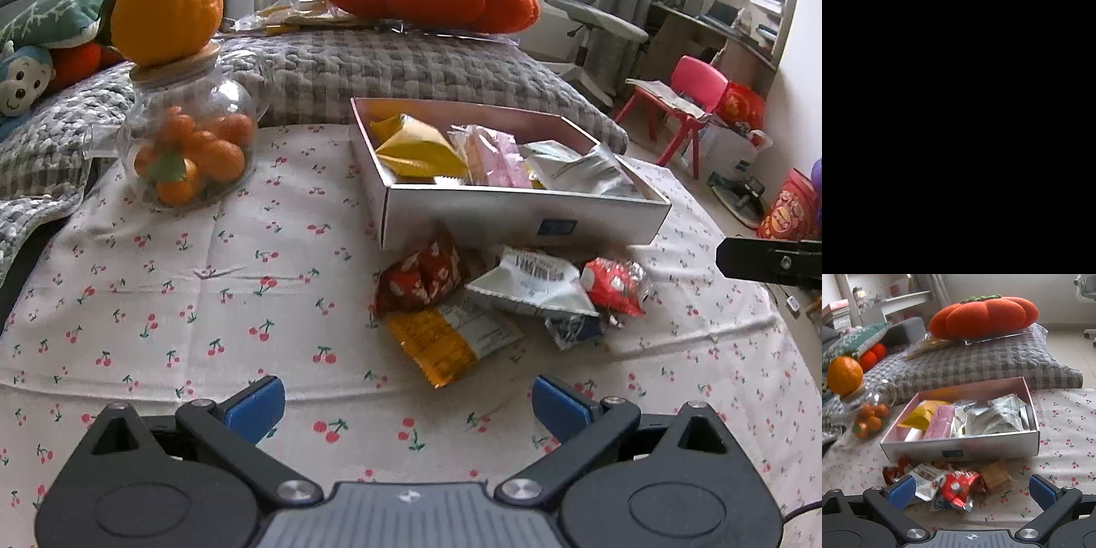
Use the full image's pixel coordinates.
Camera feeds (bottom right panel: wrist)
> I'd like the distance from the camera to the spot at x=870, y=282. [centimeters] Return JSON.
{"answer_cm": 154.1}
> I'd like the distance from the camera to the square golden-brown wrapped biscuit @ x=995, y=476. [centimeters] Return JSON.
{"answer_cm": 24.3}
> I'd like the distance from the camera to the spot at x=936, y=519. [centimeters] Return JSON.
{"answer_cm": 23.1}
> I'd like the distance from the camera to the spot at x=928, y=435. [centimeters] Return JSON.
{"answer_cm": 30.0}
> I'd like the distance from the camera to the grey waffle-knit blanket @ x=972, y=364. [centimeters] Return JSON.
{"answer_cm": 47.4}
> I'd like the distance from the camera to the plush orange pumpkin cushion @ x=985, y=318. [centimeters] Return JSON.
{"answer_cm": 48.7}
